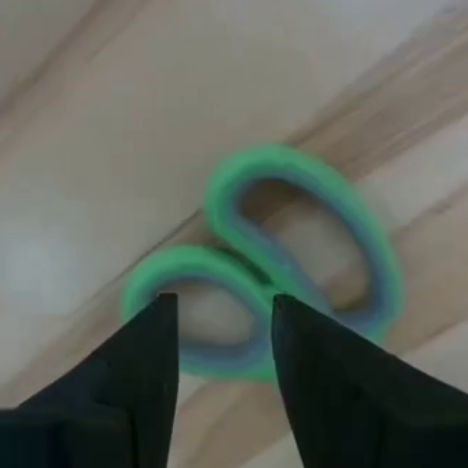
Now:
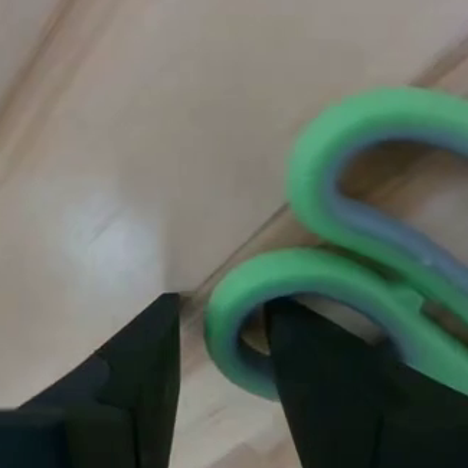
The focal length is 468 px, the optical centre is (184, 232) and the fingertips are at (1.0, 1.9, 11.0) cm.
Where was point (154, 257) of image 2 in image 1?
[83, 248]
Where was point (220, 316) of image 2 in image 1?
[133, 288]
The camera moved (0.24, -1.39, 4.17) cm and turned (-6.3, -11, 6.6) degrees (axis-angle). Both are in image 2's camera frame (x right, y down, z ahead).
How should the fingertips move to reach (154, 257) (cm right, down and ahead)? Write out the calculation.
Match in image 1: (83, 248)
Lens distortion: small
With the camera's turn undone = (83, 248) rotated by (6.3, 11, -6.6) degrees = (174, 203)
Parallax in y = 203 − 257 = -54 px
Pixels from centre = 203 − 232 = -29 px
Depth = (focal length × move down − pixels from centre × move ahead) / parallax = (468 × (-1.39) − (-29) × 4.17) / (-54) = (-650.52 − (-120.93)) / (-54) = -529.59 / (-54) = 9.8 cm
Right of the camera = (x − centre x) × depth / focal length = (154 − 184) × 9.8 / 468 = -0.6 cm
Down from the camera = (y − centre y) × depth / focal length = (257 − 232) × 9.8 / 468 = 0.5 cm
Offset = (right, down, depth) − fingertips = (-0.6, 0.5, 9.8) − (1.0, 1.9, 11.0) = (-1.6, -1.4, -1.2) cm
Would closing now pinch that exact spot? maybe
